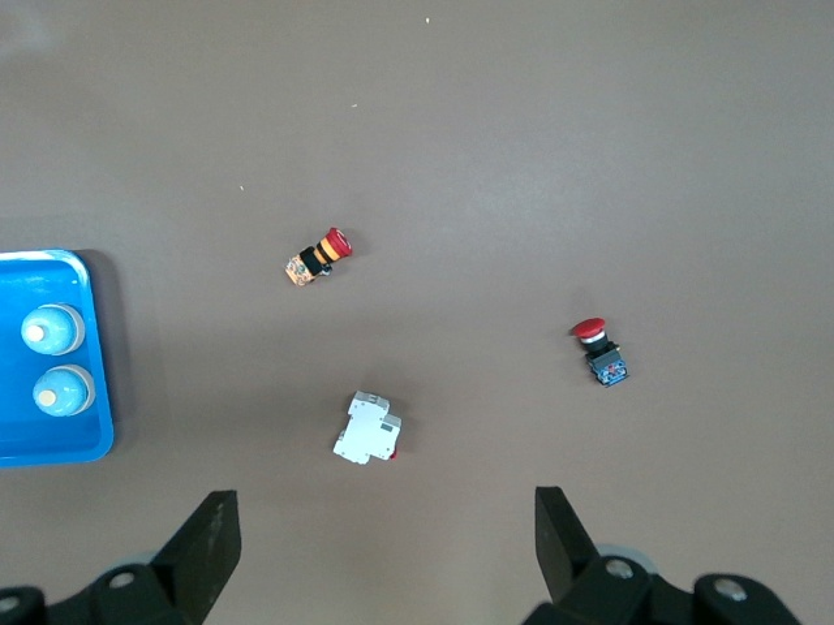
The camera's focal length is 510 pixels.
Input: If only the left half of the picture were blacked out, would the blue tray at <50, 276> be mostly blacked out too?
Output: yes
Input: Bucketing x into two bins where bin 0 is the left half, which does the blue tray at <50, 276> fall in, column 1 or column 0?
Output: column 0
